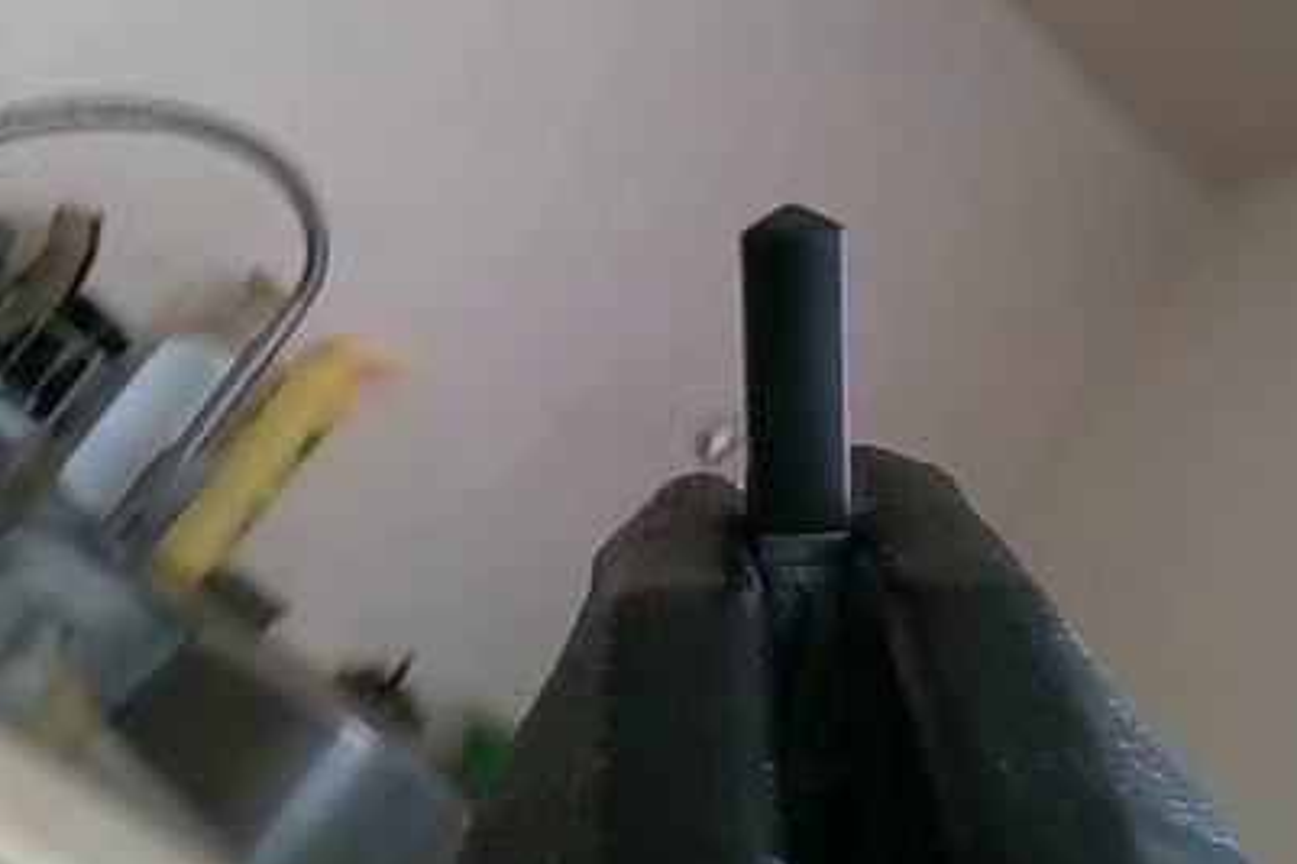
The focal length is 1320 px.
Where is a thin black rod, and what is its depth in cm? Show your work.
Position in the image: (797, 389)
Opposite edges: (791, 205), (797, 535)
Apparent size = sqrt((797 - 791)^2 + (535 - 205)^2) = 330 px
Actual size ≈ 2.1 cm
Distance = focal length * actual size / apparent size = 1320 * 2.1 / 330 = 8.4 cm
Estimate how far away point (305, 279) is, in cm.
91.8
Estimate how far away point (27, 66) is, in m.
0.884
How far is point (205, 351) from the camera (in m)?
0.859
